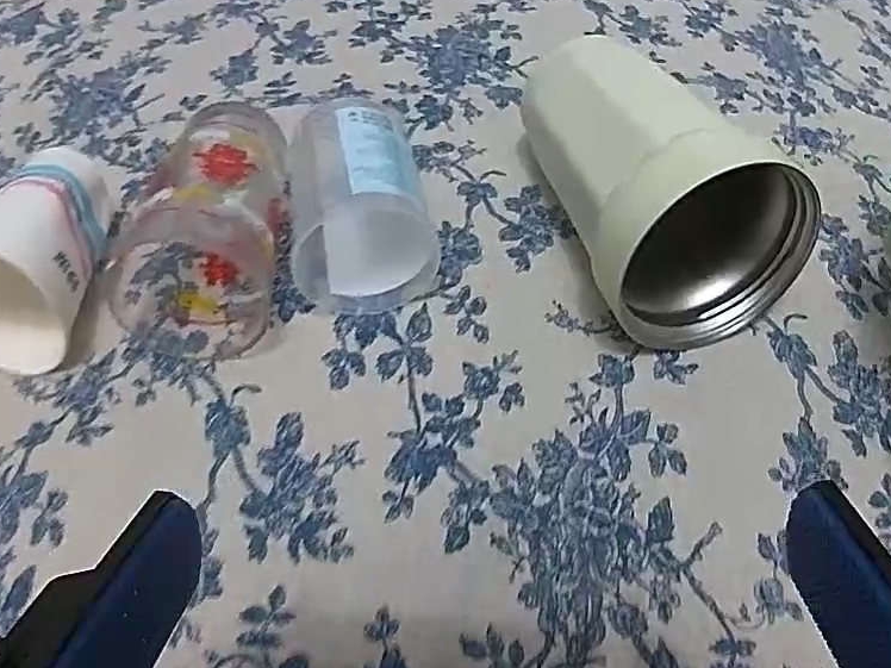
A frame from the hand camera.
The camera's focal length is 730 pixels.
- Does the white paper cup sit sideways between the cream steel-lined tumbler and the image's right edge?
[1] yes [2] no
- [2] no
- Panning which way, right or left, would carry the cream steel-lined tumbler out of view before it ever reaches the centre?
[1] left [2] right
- [1] left
